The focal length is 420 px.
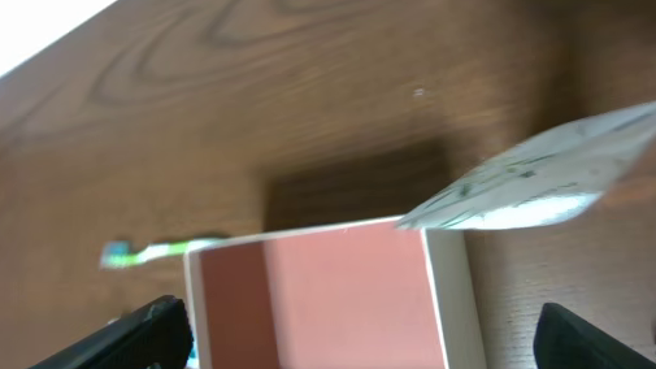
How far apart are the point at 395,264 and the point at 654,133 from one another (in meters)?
0.196

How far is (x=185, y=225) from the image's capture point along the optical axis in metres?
0.456

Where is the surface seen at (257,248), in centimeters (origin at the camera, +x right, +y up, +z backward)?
(-6.3, -5.9, -39.0)

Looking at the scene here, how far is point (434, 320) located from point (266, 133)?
22.3 centimetres

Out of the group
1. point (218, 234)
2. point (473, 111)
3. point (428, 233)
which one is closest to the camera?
point (428, 233)

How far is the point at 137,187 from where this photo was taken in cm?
49.6

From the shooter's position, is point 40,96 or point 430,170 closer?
point 430,170

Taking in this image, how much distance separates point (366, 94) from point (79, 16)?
0.406 m

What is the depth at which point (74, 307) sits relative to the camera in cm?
55.6

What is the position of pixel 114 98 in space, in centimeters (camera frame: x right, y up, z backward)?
(-25.3, 10.3, -51.8)

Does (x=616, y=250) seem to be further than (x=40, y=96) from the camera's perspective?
No

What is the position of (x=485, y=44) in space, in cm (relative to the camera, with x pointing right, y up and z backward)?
(11.6, 10.3, -30.2)

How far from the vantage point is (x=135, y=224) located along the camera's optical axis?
19.56 inches

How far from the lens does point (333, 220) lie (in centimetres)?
36.6

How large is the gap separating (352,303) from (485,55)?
0.223m

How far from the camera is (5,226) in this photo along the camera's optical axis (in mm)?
642

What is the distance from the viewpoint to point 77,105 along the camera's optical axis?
557 mm

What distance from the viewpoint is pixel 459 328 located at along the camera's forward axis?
254 millimetres

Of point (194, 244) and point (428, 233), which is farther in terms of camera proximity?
point (194, 244)

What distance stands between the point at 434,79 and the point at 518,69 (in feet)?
0.202

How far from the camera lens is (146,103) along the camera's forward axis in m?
0.489

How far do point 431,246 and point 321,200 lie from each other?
15.0 centimetres

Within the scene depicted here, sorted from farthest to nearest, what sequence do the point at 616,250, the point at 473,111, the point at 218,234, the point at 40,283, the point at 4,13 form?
the point at 40,283 → the point at 4,13 → the point at 218,234 → the point at 473,111 → the point at 616,250
